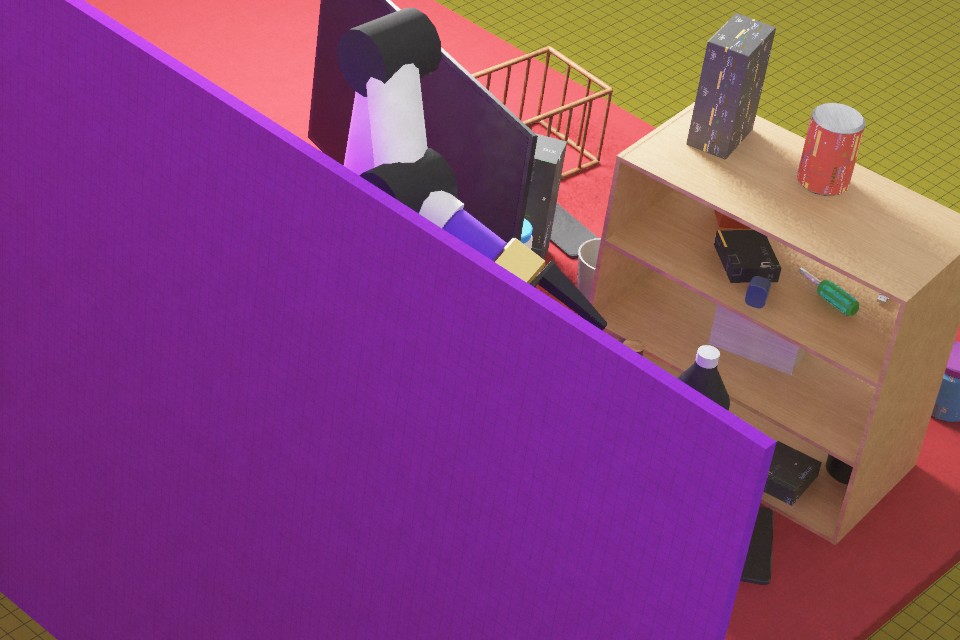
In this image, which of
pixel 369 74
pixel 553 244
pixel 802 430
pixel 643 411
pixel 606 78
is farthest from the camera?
pixel 606 78

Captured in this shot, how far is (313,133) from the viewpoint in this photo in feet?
12.305

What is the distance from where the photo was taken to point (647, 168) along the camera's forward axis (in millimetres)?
3270

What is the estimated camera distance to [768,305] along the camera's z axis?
10.809 ft

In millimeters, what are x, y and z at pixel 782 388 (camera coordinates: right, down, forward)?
(432, 98, 3383)

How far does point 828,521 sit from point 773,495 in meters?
0.087

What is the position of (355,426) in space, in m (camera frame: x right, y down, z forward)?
(-0.163, 0.139, 3.099)

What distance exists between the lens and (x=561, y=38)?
562.1 centimetres

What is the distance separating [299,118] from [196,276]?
0.896 metres

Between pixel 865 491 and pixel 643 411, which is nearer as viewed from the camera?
pixel 643 411

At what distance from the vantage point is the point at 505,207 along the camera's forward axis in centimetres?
332.1

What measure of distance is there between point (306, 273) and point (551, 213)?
796mm

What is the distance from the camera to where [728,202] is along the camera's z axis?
322.8 centimetres

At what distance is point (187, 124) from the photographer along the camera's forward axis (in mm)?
3089

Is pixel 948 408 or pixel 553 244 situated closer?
pixel 948 408

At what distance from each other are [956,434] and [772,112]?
78.47 inches

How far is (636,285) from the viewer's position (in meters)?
3.537

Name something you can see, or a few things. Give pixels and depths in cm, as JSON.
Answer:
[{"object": "charger", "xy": [758, 292], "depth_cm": 327.0}, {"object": "box", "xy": [746, 255], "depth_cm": 333.8}]
